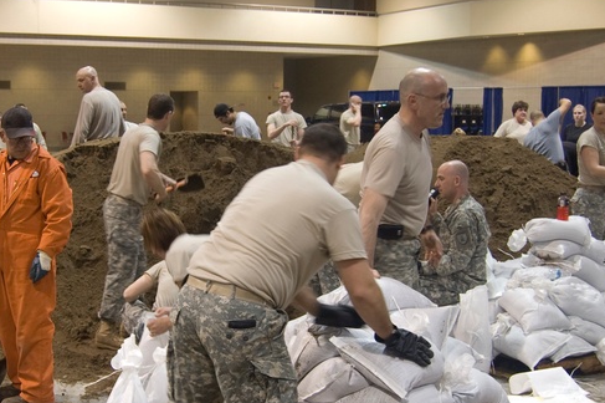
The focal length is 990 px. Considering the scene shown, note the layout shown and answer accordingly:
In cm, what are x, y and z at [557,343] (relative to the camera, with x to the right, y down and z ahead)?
(173, 97, 695)

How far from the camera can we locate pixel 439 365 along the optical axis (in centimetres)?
416

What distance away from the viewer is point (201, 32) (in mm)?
27115

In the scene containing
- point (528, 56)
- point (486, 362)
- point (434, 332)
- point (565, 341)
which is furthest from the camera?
point (528, 56)

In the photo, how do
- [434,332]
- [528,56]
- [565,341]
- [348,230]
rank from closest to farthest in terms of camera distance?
[348,230], [434,332], [565,341], [528,56]

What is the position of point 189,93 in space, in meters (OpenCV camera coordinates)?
(-3.22, -3.06, 28.16)

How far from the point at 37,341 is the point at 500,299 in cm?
337

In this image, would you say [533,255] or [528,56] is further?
[528,56]

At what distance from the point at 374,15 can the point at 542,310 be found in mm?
23947

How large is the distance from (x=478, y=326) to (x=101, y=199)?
3.92 metres

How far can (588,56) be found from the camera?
2522 centimetres

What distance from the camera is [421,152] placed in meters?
5.09

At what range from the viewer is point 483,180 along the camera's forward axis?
35.7 feet

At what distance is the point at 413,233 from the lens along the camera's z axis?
515cm

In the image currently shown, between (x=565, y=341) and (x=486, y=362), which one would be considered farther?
(x=565, y=341)

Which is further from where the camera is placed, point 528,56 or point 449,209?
point 528,56

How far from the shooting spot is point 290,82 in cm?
3305

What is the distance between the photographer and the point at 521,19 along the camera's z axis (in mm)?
25967

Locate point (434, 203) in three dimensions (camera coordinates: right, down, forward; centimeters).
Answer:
(83, 1, 639)

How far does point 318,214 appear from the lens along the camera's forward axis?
360 cm

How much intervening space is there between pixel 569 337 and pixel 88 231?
3948 millimetres

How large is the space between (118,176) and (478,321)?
8.85 ft

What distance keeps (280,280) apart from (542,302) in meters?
3.86
